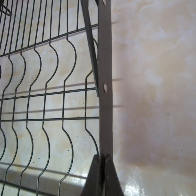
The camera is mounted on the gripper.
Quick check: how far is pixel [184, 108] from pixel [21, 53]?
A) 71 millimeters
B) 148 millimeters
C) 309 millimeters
C)
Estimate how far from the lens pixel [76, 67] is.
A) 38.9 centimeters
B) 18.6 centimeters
B)
